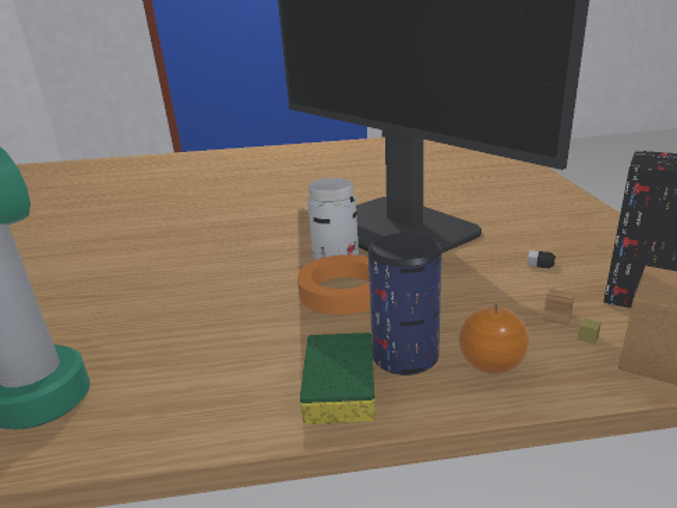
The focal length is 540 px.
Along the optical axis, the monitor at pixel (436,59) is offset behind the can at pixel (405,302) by 19.7 centimetres.
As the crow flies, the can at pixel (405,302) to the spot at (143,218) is 62.2 centimetres.
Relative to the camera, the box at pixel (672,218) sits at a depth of 53.4 centimetres.
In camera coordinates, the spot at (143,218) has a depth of 94.7 centimetres.
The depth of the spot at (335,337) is 52.5 centimetres.
